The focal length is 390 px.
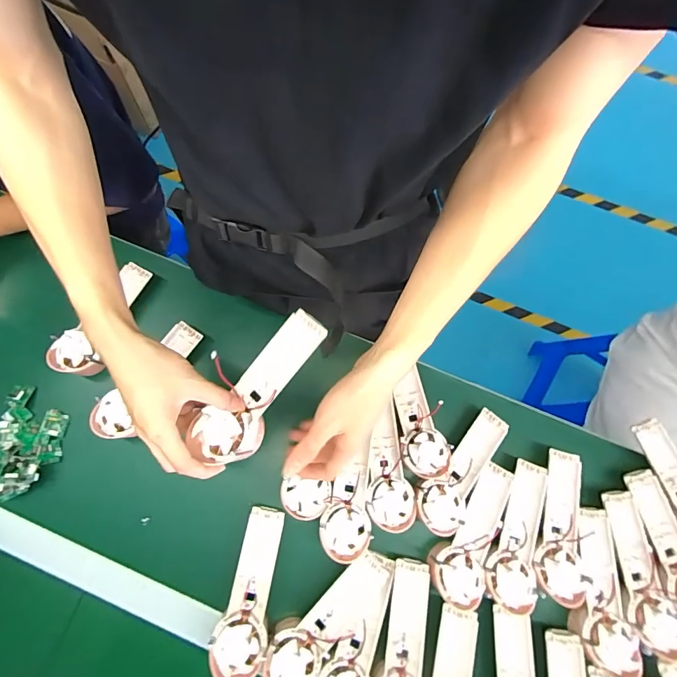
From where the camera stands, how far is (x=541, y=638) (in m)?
0.528

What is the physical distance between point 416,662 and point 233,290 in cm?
48.9

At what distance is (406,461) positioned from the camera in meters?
0.535

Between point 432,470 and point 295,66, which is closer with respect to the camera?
point 295,66

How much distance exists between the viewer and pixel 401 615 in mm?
511

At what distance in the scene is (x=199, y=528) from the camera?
1.867 ft

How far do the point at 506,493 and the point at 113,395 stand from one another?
1.766 ft

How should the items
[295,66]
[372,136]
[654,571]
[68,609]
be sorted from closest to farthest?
[295,66] → [372,136] → [68,609] → [654,571]

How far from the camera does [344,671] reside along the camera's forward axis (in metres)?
0.481

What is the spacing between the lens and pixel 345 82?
8.05 inches

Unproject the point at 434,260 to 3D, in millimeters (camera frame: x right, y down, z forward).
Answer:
(84, -72, 352)

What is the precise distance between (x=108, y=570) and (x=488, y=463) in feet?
1.700

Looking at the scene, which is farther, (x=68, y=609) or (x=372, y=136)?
(x=68, y=609)

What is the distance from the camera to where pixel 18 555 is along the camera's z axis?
1.612 ft

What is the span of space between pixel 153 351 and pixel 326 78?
0.831 ft

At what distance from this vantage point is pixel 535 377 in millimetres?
1359

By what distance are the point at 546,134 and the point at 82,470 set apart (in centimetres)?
65.2

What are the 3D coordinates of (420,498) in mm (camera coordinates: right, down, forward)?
(103, 203, 531)

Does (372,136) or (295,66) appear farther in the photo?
(372,136)

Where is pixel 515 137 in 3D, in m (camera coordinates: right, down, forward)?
(0.139, -0.161, 0.311)

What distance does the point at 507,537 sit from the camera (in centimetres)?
54.5

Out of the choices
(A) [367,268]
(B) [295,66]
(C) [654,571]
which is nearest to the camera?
(B) [295,66]

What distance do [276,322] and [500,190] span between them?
0.420 m
